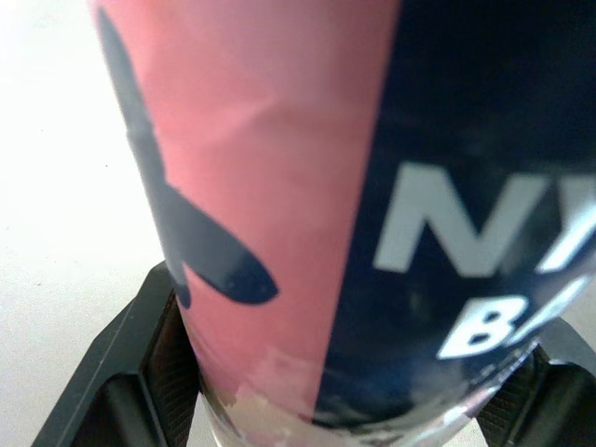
the surface at (x=333, y=98) z distance from camera: 3.5 centimetres.
lens-to-surface at (x=522, y=392) distance: 6.3 centimetres.
the surface at (x=90, y=386) distance to camera: 5.6 centimetres.
Distance (the surface at (x=183, y=399), the surface at (x=180, y=353)): 1.0 centimetres.
range the surface at (x=522, y=392) to the surface at (x=184, y=380): 6.1 centimetres.
camera-to-surface at (x=183, y=399) distance: 6.9 centimetres.
depth at the surface at (x=522, y=402): 6.3 centimetres.
viewer distance to the surface at (x=184, y=380): 6.9 centimetres.
